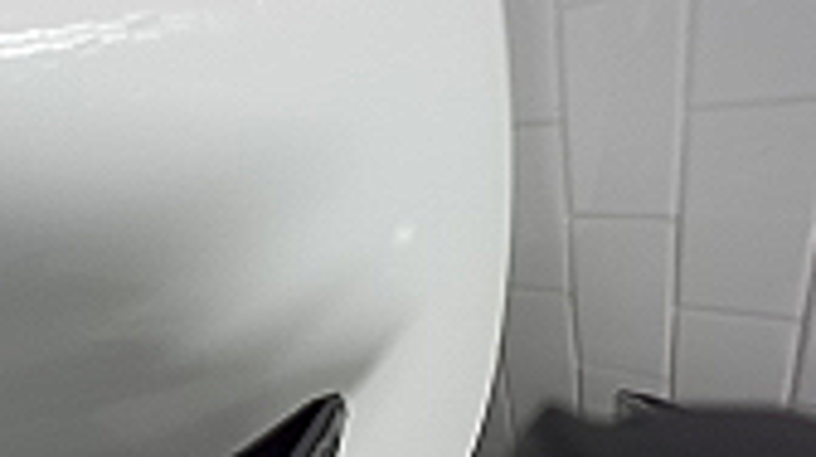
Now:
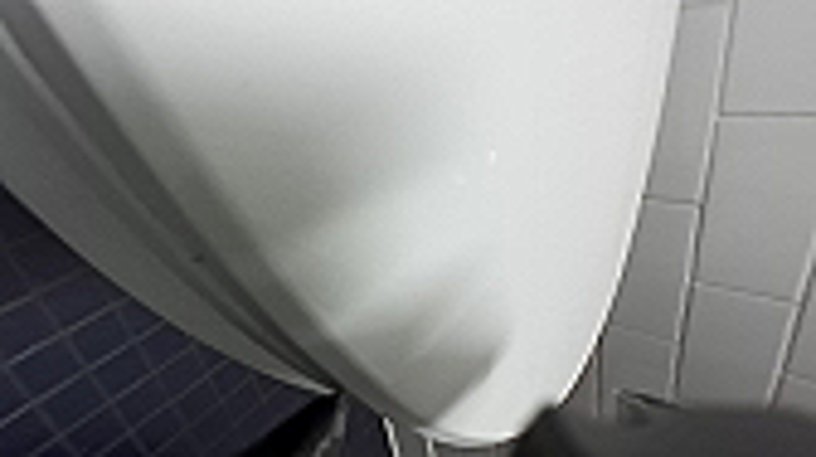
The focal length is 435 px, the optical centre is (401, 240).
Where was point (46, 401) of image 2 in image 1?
out of view
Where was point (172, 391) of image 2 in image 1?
out of view
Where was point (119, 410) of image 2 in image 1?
out of view
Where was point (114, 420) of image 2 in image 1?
out of view
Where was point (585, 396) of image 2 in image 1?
out of view
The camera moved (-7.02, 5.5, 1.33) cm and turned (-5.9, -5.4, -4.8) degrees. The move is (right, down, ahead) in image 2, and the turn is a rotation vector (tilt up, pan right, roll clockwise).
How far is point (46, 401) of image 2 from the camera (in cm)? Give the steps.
Match in image 1: out of view, so can't triangulate
Depth ≈ 44.9 cm
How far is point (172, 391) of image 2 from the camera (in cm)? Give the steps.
Match in image 1: out of view, so can't triangulate
Depth ≈ 55.5 cm
